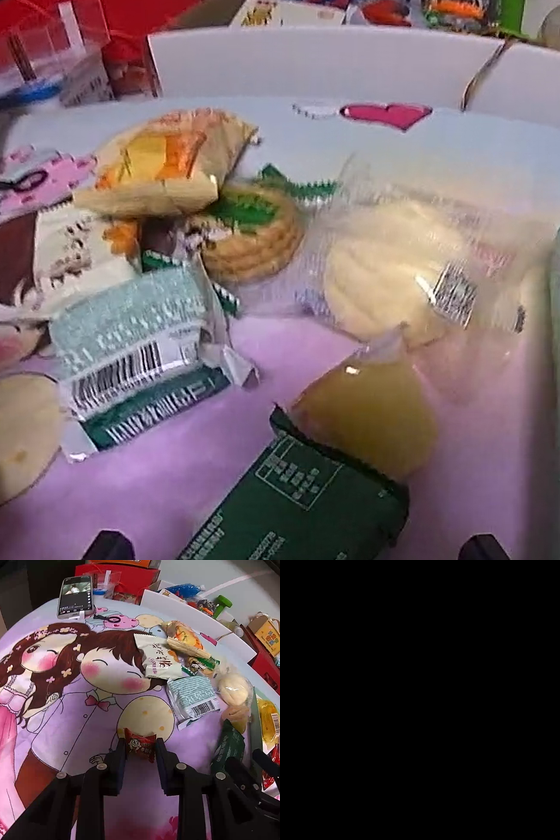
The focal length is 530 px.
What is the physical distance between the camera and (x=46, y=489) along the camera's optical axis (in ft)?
0.54

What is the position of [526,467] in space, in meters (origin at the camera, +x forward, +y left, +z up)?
(0.150, -0.081, -0.058)

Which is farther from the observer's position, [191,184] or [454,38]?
[454,38]

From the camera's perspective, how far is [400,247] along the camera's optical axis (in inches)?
6.94

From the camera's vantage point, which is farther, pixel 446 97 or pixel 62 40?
pixel 62 40

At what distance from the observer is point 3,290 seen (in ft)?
0.79

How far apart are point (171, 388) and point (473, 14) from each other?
50.1 centimetres

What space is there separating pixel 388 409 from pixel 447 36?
294mm

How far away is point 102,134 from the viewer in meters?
0.35

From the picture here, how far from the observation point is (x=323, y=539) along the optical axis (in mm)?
123

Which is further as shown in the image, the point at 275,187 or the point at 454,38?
the point at 454,38

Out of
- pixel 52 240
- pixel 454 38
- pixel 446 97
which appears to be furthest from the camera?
pixel 446 97

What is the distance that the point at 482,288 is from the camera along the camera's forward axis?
167 mm

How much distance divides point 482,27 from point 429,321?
0.47 metres

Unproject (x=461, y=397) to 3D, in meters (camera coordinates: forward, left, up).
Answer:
(0.172, -0.063, -0.039)

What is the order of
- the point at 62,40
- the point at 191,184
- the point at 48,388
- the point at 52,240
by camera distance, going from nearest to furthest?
the point at 48,388
the point at 191,184
the point at 52,240
the point at 62,40

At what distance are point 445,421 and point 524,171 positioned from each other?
6.63 inches

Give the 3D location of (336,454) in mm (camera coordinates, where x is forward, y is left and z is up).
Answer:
(141, -16, -49)

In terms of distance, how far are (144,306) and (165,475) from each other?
0.196ft

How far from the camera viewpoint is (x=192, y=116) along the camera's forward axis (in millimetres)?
263

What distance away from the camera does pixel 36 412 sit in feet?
0.61

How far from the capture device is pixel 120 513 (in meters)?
0.15

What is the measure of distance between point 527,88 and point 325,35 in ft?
0.48
